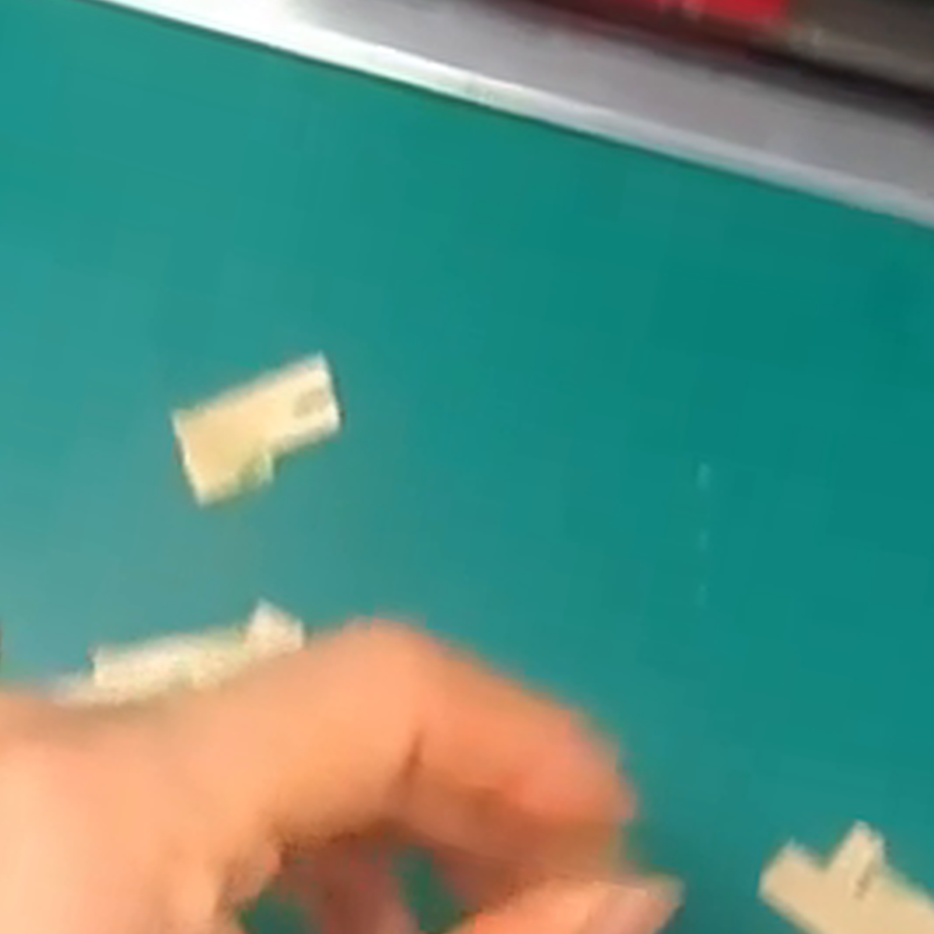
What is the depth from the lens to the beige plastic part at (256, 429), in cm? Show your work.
Opposite edges: (181, 465), (338, 396)
Actual span across the line of sight ≈ 2.9 cm
Apparent span = √((338 - 181)² + (465 - 396)²) = 171 px
Focal length ≈ 2070 px
Distance from the camera = focal length × actual span / apparent span = 2070 × 2.9 / 171 = 35.1 cm
